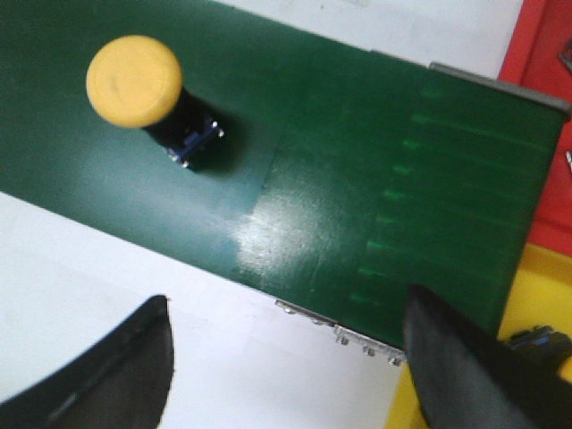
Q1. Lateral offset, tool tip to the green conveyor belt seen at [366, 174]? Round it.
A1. Right by 4 cm

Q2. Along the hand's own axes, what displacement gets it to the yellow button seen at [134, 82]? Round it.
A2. Left by 6 cm; up by 5 cm; forward by 8 cm

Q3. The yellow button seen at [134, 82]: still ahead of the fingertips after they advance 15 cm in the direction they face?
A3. No

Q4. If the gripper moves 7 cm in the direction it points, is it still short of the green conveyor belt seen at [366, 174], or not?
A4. Yes

